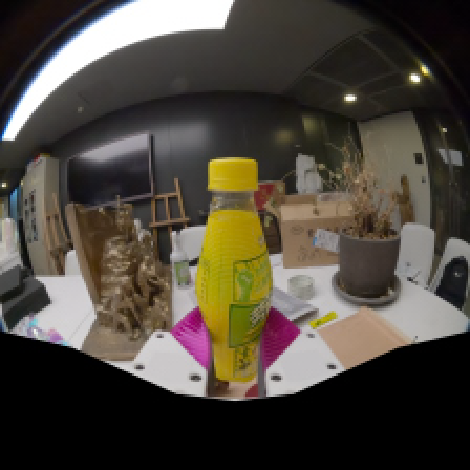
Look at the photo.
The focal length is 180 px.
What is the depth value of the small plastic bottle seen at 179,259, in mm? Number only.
665
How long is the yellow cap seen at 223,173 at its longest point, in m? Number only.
0.027
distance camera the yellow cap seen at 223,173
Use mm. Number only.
96
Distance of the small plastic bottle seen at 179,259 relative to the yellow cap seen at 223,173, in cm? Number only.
61.7
